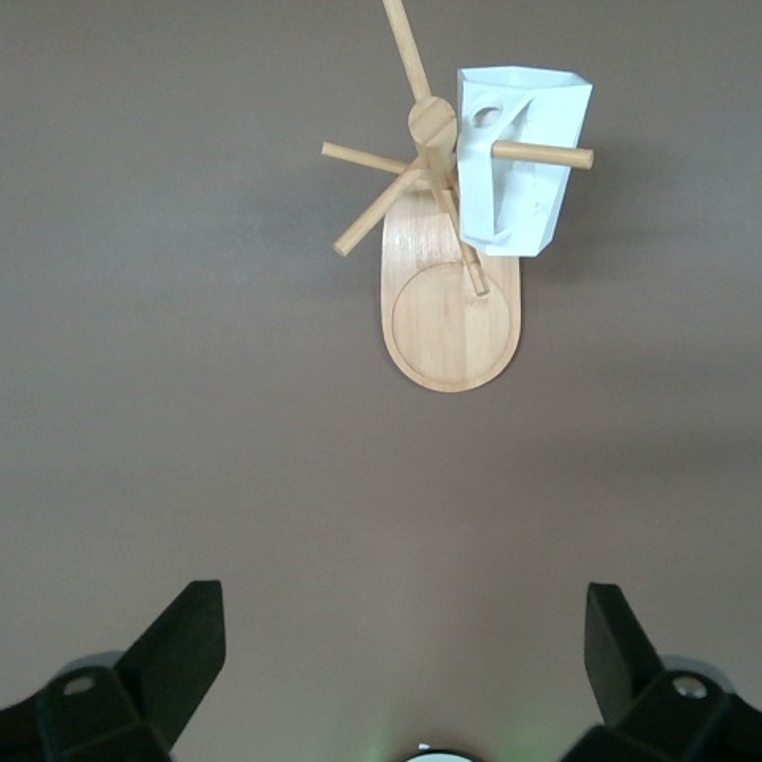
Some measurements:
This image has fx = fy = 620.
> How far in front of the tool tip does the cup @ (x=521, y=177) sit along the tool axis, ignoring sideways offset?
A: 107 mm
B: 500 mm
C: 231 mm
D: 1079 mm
C
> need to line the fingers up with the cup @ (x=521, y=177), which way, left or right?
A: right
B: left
A
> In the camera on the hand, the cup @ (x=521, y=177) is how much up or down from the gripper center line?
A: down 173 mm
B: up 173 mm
B
